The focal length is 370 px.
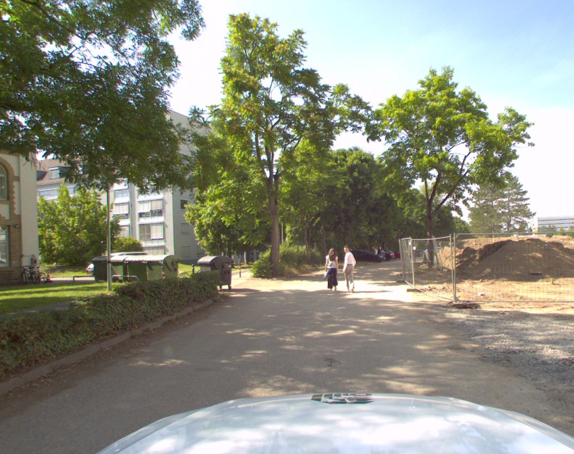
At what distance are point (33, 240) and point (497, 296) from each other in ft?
80.8

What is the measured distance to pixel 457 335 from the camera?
635 cm

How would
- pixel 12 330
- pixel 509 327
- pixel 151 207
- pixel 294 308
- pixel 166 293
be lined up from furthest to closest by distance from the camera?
pixel 151 207 > pixel 294 308 > pixel 166 293 > pixel 509 327 > pixel 12 330

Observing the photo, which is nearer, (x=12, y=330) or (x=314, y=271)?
(x=12, y=330)

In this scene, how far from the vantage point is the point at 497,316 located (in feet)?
26.7

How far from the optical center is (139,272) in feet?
61.1

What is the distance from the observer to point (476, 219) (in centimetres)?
7283

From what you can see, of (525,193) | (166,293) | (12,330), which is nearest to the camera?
(12,330)

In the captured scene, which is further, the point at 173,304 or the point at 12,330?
the point at 173,304

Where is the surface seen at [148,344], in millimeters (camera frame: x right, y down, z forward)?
(-2277, 1963, 6477)

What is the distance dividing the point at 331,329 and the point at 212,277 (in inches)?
238

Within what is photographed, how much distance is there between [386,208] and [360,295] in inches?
851

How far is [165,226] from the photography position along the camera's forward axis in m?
51.0

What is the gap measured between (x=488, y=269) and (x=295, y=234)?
16.5 metres

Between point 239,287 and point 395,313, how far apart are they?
30.3 ft

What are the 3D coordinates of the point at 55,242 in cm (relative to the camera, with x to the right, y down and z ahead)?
(-2038, 149, 3645)

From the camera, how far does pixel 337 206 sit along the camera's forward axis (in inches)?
1208

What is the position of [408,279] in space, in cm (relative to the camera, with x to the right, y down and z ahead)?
(569, 238, 1636)

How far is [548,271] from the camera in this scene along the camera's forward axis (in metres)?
16.2

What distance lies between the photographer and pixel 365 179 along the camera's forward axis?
30966 millimetres

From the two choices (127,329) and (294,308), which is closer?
(127,329)

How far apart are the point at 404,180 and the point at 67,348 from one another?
18291 millimetres

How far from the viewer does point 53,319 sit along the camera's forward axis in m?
5.40
